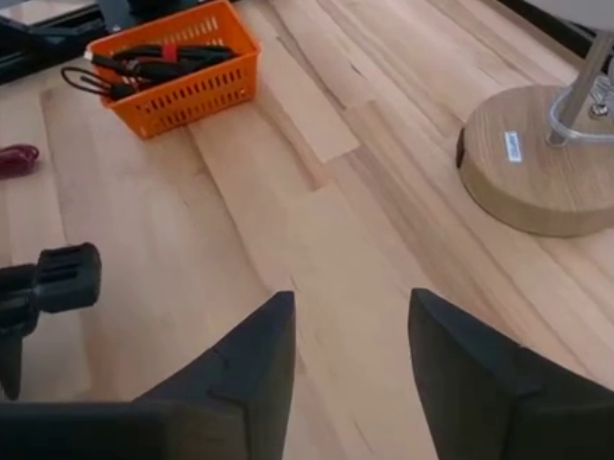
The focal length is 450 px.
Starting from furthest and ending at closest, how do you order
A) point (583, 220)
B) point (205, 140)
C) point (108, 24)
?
point (108, 24)
point (205, 140)
point (583, 220)

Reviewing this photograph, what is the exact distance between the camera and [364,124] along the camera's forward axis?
0.432 meters

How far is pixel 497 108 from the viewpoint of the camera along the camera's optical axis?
38.0cm

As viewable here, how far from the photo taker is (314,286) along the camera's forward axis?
1.115 feet

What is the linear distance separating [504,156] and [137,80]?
1.153 feet

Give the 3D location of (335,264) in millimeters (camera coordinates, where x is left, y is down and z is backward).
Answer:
(-22, 26, -349)

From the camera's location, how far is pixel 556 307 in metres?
0.311

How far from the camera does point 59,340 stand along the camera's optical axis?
0.337 meters

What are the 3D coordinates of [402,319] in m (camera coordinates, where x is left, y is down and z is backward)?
(-0.068, 0.064, -0.318)

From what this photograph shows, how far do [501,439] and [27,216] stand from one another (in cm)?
44.8

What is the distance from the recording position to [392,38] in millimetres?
505

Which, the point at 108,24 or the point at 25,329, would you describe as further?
the point at 108,24

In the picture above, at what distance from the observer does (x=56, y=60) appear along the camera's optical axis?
1.772 feet

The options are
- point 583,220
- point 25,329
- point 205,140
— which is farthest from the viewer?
point 205,140

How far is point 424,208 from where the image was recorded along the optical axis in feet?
1.214

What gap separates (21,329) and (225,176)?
203mm

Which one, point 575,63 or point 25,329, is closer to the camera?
point 25,329

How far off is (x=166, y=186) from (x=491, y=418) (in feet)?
1.265

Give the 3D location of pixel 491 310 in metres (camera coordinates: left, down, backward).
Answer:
(-0.130, 0.056, -0.315)

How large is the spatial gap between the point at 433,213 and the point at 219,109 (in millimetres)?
239

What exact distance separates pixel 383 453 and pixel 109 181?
0.331 metres

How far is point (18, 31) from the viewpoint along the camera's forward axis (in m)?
0.506

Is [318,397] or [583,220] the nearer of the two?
[318,397]
